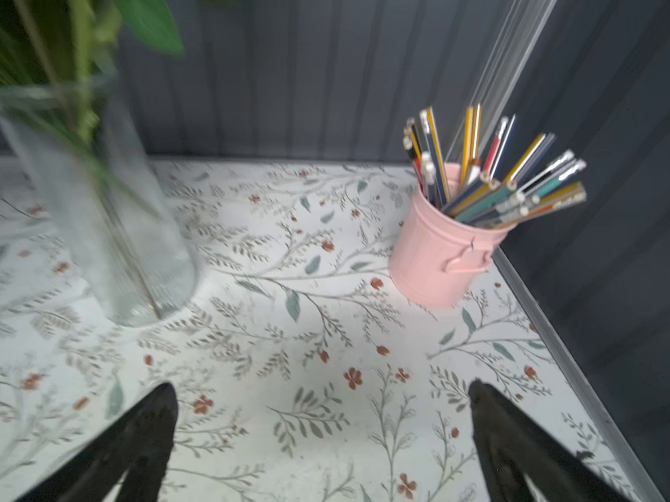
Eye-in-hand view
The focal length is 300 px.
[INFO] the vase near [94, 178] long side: 19.3 cm.
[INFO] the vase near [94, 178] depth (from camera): 19.7 cm.
